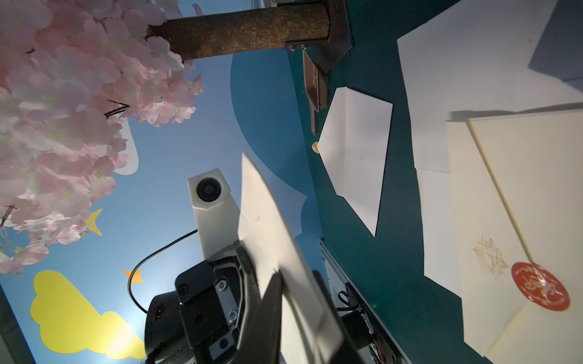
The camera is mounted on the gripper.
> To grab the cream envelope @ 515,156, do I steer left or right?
right
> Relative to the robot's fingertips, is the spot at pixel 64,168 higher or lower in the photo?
higher
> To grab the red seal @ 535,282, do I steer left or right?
right
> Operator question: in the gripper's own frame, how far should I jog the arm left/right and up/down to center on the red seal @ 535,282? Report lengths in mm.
174 to the right, 46 down
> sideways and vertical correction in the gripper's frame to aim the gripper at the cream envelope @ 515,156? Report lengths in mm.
153 to the right, 33 up
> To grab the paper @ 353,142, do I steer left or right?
right
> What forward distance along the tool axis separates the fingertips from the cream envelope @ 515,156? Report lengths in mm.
68
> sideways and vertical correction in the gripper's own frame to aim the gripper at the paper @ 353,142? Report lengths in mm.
102 to the right, 28 down
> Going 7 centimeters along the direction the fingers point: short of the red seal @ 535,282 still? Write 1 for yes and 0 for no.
0
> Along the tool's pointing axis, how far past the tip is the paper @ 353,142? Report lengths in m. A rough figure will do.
0.27
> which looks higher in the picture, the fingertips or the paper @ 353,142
the paper @ 353,142
